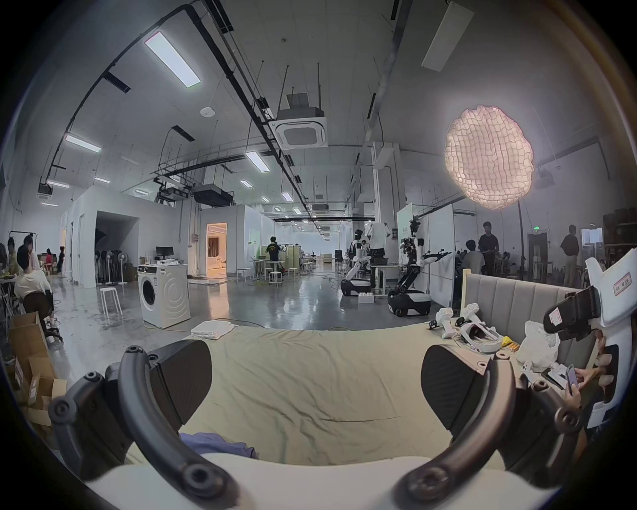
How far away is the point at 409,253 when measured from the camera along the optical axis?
2.823 meters

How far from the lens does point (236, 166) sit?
673.6 centimetres

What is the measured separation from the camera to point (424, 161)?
6303 mm

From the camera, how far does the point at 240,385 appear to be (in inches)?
22.87

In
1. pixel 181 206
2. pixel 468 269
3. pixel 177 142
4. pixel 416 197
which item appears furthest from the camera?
pixel 416 197

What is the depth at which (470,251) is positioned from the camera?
2.940 meters

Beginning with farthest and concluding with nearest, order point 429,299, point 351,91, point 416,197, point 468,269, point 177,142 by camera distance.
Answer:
point 416,197 → point 177,142 → point 351,91 → point 429,299 → point 468,269

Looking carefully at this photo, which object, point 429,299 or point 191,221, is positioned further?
point 191,221

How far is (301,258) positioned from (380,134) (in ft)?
17.851

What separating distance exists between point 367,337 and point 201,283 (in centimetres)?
605.3

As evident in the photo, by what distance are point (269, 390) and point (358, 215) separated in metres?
7.781

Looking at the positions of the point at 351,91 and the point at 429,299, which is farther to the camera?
the point at 351,91

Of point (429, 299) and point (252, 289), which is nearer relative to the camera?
point (429, 299)

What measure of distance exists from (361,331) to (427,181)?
26.653 ft

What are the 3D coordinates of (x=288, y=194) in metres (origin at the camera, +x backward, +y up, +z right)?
(-7.418, 2.517, -1.257)

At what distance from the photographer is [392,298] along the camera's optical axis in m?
2.784

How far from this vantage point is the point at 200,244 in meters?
6.847

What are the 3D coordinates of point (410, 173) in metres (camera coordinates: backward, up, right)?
(-6.848, 3.439, 3.833)

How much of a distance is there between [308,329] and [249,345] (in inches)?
61.68

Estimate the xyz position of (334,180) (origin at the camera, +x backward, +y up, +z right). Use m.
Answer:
(-8.148, 3.433, 0.695)

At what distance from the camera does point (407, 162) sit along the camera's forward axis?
21.098 feet

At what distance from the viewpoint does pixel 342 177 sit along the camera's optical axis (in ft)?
26.193

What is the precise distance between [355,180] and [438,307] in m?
6.348
